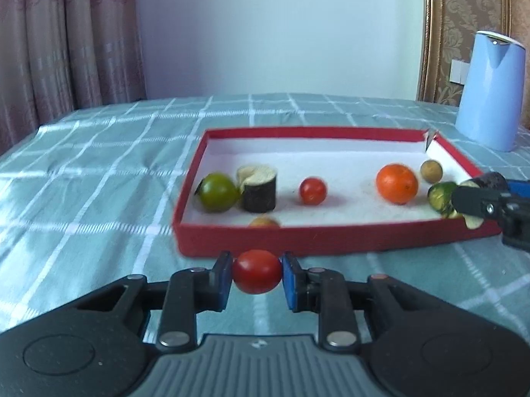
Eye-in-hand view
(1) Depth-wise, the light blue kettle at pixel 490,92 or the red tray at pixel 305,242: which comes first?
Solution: red tray
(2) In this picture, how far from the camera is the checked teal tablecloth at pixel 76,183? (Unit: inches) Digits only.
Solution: 12.1
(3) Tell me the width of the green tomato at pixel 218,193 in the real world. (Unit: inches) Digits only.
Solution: 1.4
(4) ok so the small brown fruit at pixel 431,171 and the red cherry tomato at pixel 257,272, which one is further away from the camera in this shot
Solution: small brown fruit
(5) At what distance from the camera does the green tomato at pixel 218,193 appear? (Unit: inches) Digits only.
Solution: 9.7
